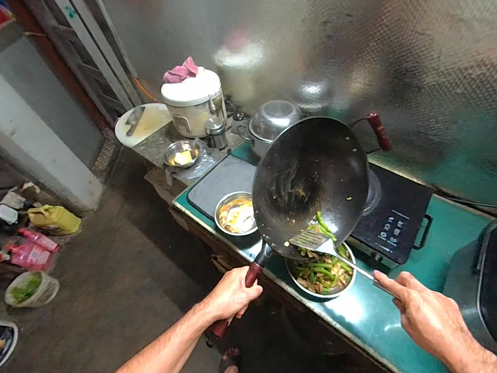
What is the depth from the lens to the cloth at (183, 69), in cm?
91.3
